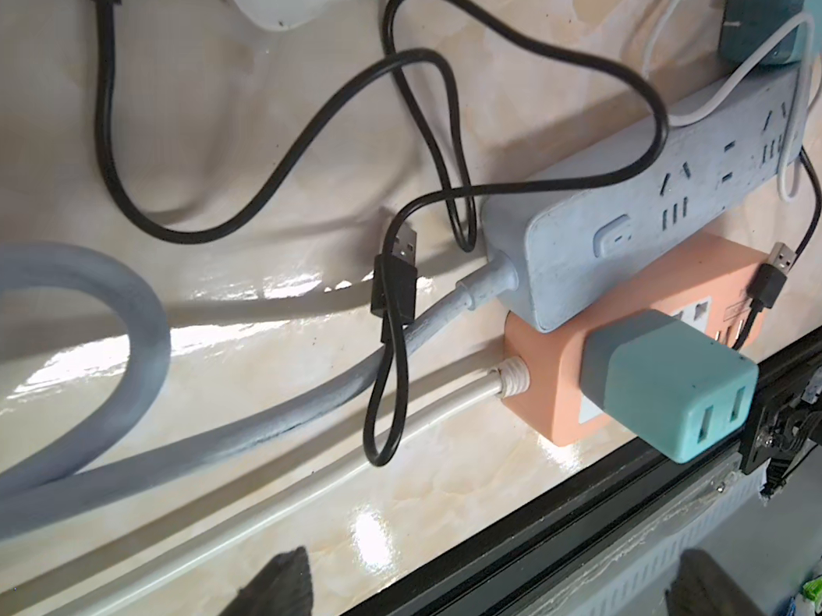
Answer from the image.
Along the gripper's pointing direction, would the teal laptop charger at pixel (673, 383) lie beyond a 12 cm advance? No.
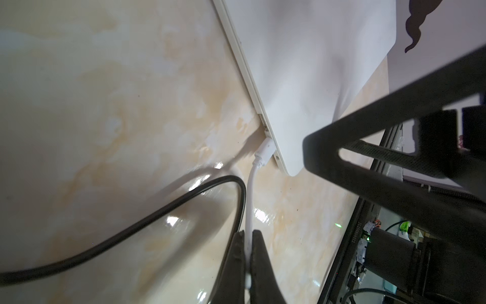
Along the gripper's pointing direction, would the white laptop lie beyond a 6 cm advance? Yes.
